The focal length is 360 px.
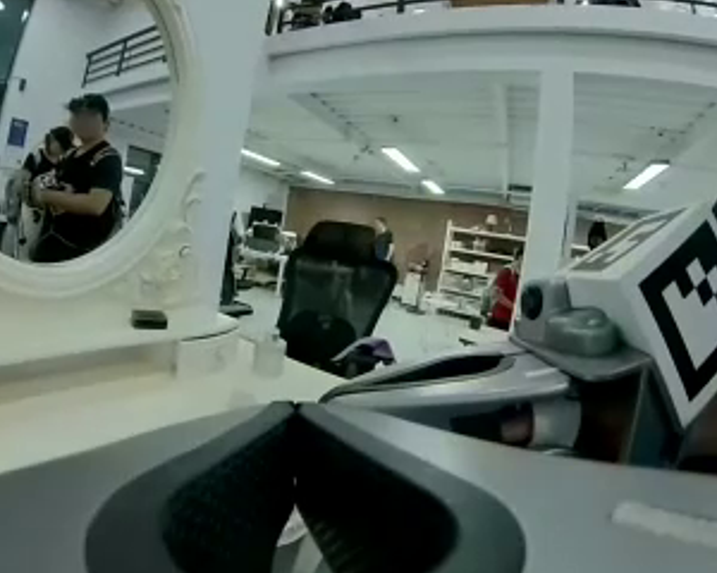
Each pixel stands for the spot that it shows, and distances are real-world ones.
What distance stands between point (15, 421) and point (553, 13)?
315.5 cm

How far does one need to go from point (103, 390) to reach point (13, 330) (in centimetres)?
17.8

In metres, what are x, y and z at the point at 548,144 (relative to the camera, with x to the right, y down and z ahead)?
(1.262, -0.882, 2.156)

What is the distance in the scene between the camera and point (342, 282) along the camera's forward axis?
1.551 m

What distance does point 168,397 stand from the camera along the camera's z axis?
55.5cm

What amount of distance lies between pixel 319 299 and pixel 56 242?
1155mm

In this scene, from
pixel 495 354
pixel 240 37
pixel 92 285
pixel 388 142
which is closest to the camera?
pixel 495 354

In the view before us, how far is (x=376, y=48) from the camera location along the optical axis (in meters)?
2.512

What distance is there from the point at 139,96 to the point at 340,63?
257.5 centimetres

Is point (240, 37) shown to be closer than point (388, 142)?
Yes

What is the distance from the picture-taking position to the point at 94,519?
49 millimetres

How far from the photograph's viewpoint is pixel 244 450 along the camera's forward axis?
0.084m

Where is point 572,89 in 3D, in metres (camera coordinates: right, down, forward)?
(1.446, -1.225, 2.032)

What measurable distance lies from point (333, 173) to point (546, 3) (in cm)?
335.7

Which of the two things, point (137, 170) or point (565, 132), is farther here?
point (565, 132)

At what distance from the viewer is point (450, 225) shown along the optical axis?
5.355 meters

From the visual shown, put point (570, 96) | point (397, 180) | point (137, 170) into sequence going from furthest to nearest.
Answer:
point (397, 180) → point (570, 96) → point (137, 170)

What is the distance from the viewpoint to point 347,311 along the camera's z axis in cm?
153.2

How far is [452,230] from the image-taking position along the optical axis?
536.7cm

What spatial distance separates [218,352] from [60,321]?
1.010ft

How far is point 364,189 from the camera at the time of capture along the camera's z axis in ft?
17.344

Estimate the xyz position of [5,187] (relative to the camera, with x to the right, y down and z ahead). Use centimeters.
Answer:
(-54.2, -14.0, 38.4)
